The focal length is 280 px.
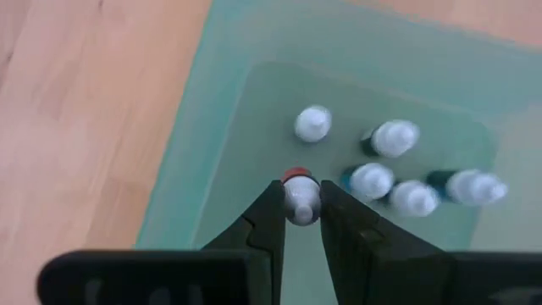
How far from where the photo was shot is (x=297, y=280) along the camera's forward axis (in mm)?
174

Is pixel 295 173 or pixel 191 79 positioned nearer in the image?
pixel 295 173

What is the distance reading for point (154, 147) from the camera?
0.606 feet

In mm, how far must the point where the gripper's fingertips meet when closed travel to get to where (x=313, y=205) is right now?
14

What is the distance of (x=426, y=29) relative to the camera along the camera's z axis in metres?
0.181

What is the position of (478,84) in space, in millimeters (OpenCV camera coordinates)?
(135, -45, 177)

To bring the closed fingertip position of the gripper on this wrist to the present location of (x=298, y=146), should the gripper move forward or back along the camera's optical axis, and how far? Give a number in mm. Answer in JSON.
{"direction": "forward", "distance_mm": 71}

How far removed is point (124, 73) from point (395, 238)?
0.196 meters

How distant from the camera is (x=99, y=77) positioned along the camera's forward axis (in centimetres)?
19.0

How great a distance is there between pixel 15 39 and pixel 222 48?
0.491 ft

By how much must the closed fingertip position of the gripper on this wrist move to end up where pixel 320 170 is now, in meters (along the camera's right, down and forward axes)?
(0.022, -0.007, 0.069)

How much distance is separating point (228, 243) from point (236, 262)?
0.088 ft

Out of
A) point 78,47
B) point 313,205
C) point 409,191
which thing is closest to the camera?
point 313,205

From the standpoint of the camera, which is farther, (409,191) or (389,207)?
(389,207)

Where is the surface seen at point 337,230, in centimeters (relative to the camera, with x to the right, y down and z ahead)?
(2.0, 2.3, 8.1)

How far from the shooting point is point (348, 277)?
0.074 metres

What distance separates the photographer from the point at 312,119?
142 mm

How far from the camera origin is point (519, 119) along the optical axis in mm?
174

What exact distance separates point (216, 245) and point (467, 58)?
7.94 inches

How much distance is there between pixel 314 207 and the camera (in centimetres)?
9.6

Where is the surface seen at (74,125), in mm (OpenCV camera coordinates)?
(-136, -19, 189)

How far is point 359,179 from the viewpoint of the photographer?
146 millimetres

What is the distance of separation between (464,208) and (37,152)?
0.939 ft

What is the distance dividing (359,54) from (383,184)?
0.093 m

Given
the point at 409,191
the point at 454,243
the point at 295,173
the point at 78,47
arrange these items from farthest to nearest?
1. the point at 78,47
2. the point at 454,243
3. the point at 409,191
4. the point at 295,173

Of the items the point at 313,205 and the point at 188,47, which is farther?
the point at 188,47

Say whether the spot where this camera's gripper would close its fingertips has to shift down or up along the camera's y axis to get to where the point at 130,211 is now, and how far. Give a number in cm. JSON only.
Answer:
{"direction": "down", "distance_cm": 2.0}
